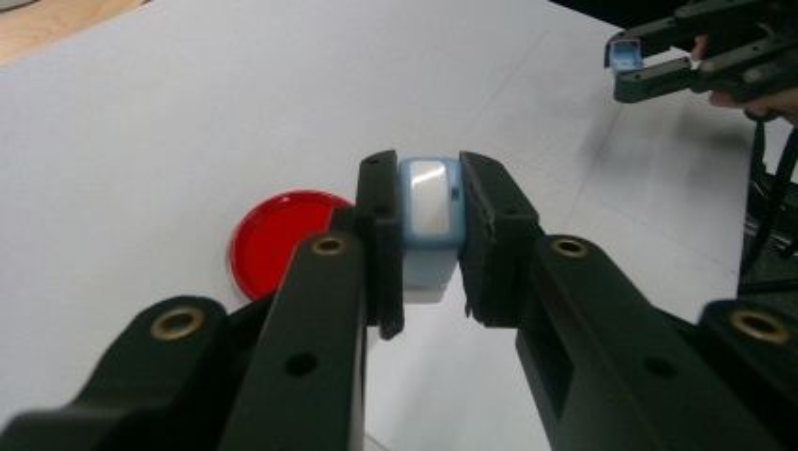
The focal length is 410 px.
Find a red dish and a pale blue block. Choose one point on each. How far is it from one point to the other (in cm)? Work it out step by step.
Red dish: at (279, 241), depth ~ 21.8 cm
Pale blue block: at (430, 207), depth ~ 10.3 cm
Difference in the image plane ~ 7.2 cm
Depth difference = 21.8 - 10.3 = 11.5 cm
Distance = sqrt(difference in the image plane**2 + depth difference**2) = sqrt(7.2**2 + 11.5**2) = 13.6 cm
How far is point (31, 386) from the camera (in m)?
0.176
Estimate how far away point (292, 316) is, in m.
0.062
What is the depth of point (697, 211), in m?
0.285
